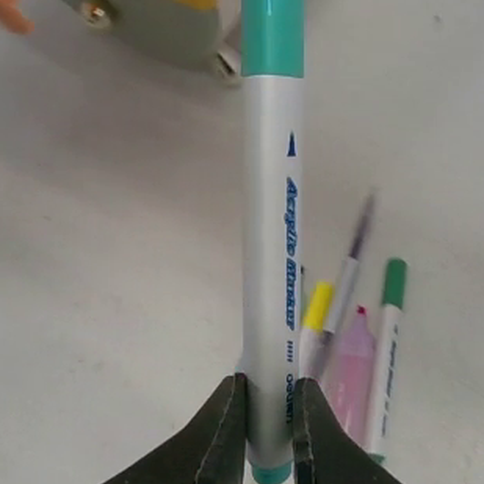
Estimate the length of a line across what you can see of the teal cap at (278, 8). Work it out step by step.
Physical size ≈ 1.1 cm
Opposite edges: (243, 8), (303, 8)
Size in pixels = 303 - 243 = 60 px
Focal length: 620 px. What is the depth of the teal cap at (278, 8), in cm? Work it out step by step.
Distance = focal length · physical size / size in pixels = 620 · 1.1 / 60 = 11.4 cm
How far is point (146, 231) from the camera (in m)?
0.42
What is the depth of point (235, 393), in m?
0.13
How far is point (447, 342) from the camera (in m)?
0.35
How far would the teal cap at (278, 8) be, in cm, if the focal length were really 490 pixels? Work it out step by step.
Distance = focal length · physical size / size in pixels = 490 · 1.1 / 60 = 9.0 cm
